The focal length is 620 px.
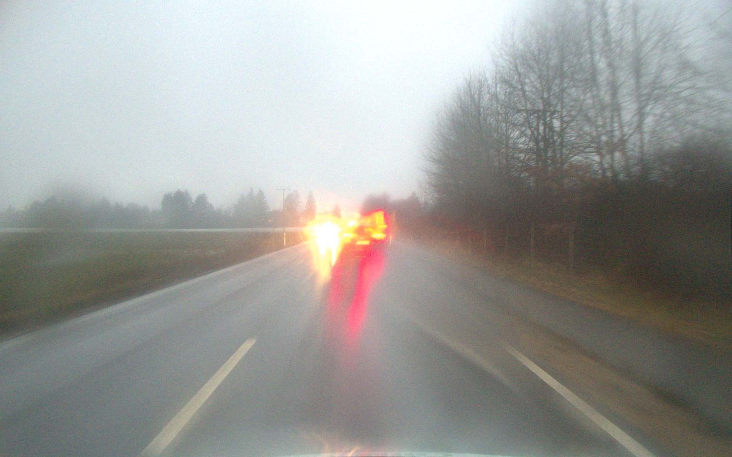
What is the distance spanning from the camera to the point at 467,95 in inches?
1662

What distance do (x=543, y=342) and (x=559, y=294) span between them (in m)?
8.33

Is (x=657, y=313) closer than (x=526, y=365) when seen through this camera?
No

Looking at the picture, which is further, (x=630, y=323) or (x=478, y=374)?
(x=630, y=323)

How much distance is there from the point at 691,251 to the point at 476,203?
20618 millimetres

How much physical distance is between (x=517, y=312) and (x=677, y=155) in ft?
20.9

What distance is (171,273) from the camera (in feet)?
72.0

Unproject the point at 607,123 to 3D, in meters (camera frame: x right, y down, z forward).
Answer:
(8.76, -3.59, 22.95)

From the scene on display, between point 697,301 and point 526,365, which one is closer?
point 526,365

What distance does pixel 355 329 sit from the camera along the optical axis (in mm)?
9175

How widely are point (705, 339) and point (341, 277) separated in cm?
1484

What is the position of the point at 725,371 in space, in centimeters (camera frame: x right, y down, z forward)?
(444, 176, 773)

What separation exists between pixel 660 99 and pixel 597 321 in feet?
28.7

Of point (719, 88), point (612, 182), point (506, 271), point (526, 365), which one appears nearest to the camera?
point (526, 365)

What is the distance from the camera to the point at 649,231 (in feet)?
52.8

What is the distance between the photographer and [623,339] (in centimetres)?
968

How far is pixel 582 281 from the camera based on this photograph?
70.1 feet

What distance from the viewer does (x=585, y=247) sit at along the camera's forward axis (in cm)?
2589

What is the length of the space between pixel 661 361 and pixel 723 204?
8450 mm

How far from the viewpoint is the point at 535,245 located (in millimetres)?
28393

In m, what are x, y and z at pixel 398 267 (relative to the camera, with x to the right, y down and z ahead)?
(1.03, 1.56, 23.39)

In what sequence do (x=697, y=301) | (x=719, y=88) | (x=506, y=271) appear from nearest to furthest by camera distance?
(x=697, y=301)
(x=719, y=88)
(x=506, y=271)

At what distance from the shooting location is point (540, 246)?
28.6m
